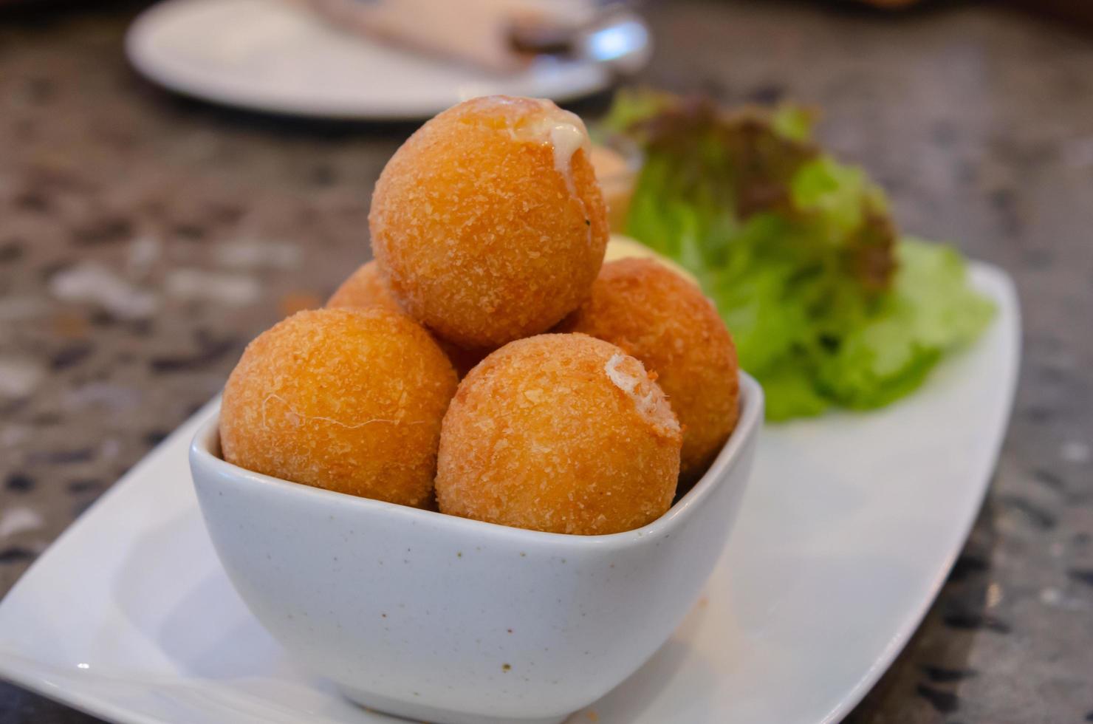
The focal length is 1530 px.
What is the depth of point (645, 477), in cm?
23.7
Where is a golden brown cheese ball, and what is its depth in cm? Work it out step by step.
Position in the image: (491, 221)
Edge pixels: (447, 339), (535, 100)
Apparent size = √((535 − 447)² + (339 − 100)²) = 255 px
Physical size ≈ 4.2 cm
Depth = focal length × physical size / apparent size = 1530 × 4.2 / 255 = 25.2 cm
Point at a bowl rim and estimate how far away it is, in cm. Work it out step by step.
Position in the image: (495, 528)
Edge pixels: (193, 476), (727, 476)
Apparent size = 727 − 193 = 534 px
Physical size ≈ 8.3 cm
Depth = focal length × physical size / apparent size = 1530 × 8.3 / 534 = 23.8 cm
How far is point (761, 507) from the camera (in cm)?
32.4
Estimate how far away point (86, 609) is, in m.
0.276
